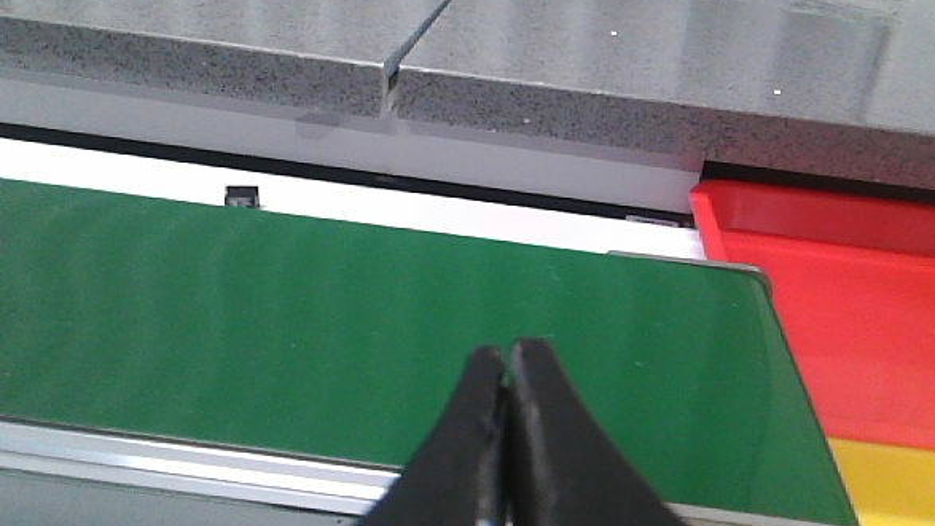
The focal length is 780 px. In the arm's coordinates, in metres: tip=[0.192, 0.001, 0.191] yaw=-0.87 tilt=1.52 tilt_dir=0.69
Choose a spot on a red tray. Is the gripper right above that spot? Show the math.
Red tray: pixel (892, 306)
Going straight down, the gripper lands: below the image
Offset right in the image ≈ 0.245 m
Offset up in the image ≈ 0.325 m
Image right, in the arm's axes = (cos(yaw), sin(yaw)) = (cos(-0.87), sin(-0.87)) = (0.645, -0.764)
Image up, in the arm's axes = (-sin(yaw), cos(yaw)) = (0.764, 0.645)
Move = offset right × image right + offset up × image up = 0.245 × (0.645, -0.764) + 0.325 × (0.764, 0.645) = (0.406, 0.022) m
Target = tip + move = (0.192, 0.001) + (0.406, 0.022) = (0.598, 0.023) m
Length of the move = √(0.406² + 0.022²) = 0.407 m
Lined up (within 0.02 m)? 0.407 ≥ 0.02, so no
